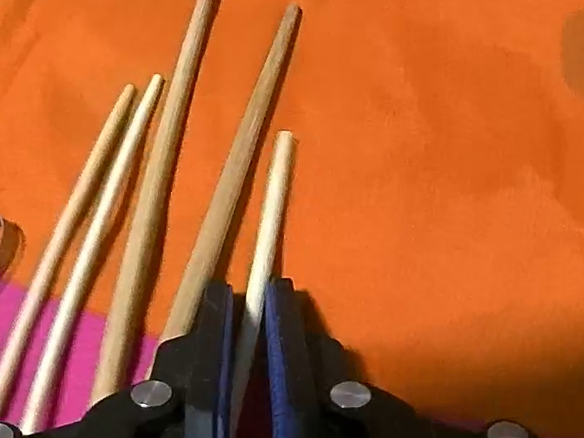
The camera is 0.113 m above the table.
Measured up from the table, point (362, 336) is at 0.000 m.
